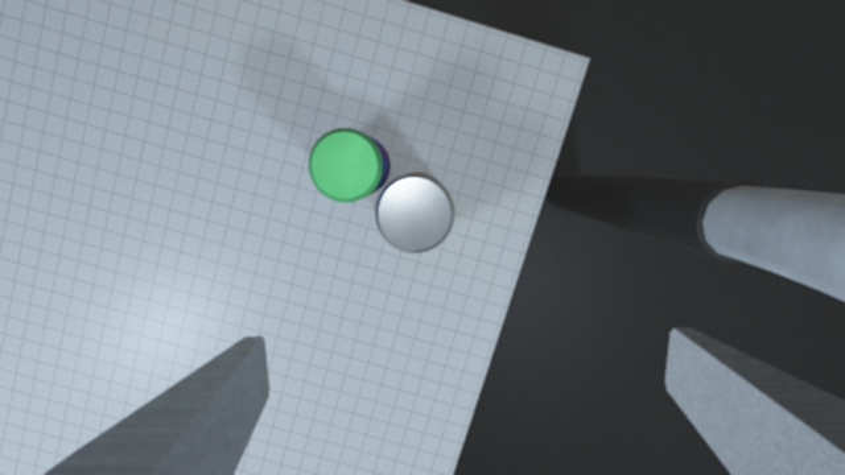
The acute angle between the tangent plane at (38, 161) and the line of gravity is 90°.
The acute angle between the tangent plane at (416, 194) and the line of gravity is 90°.
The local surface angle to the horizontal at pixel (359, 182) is 0°.
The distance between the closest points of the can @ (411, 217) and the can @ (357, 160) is 0.6 centimetres.
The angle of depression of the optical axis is 82°.
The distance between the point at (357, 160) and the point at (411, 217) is 7.1 centimetres.
